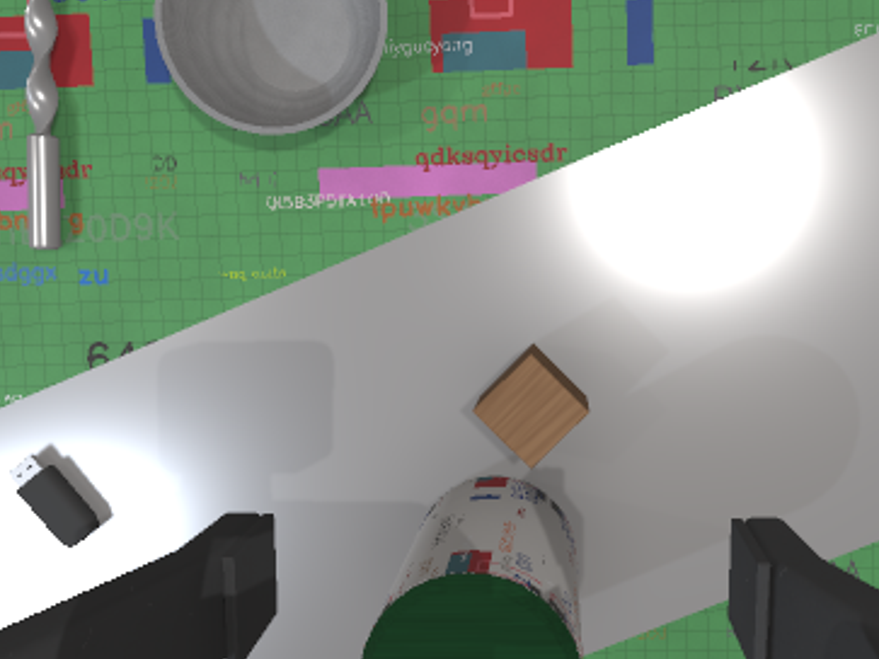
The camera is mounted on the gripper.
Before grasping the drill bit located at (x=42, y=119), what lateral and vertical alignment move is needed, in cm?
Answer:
left: 21.6, then up: 11.4
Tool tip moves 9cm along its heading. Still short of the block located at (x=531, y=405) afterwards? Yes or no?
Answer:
Yes.
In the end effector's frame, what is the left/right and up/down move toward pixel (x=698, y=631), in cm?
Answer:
right: 8.0, then down: 12.2
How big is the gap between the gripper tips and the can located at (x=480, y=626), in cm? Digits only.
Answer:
9.6
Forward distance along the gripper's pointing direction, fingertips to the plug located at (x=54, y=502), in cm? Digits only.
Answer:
17.8
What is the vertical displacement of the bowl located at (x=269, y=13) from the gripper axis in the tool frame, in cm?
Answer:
up: 16.1
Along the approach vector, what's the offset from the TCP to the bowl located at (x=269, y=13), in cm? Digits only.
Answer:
19.3
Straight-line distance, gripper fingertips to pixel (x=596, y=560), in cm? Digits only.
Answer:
20.7
